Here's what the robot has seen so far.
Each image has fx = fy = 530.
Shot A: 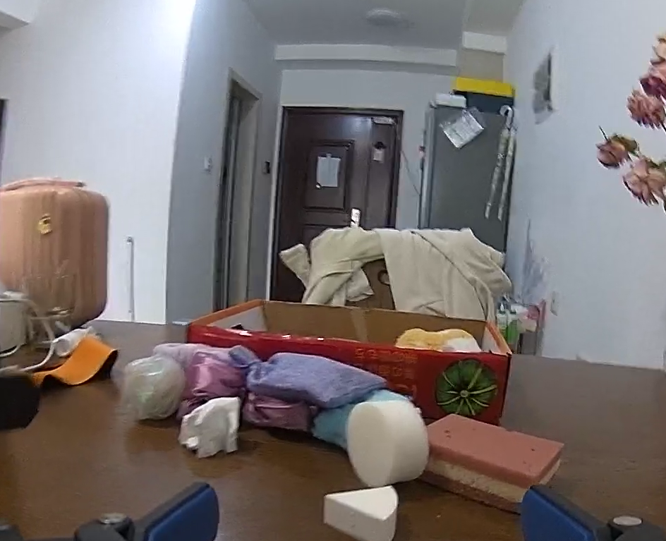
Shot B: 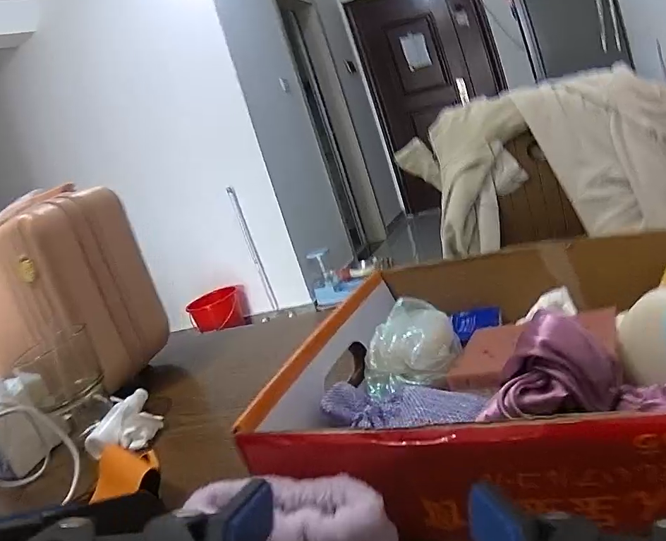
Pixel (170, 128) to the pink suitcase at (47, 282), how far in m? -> Around 2.55 m, point to point.
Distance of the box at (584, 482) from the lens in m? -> Somewhere near 0.17 m.
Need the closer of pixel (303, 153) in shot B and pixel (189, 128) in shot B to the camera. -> Going with pixel (189, 128) in shot B.
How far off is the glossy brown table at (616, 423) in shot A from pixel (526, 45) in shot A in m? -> My estimate is 2.84 m.
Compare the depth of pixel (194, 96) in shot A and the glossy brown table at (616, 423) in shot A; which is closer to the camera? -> The glossy brown table at (616, 423) in shot A is nearer.
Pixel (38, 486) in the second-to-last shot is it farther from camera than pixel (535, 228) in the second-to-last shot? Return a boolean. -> false
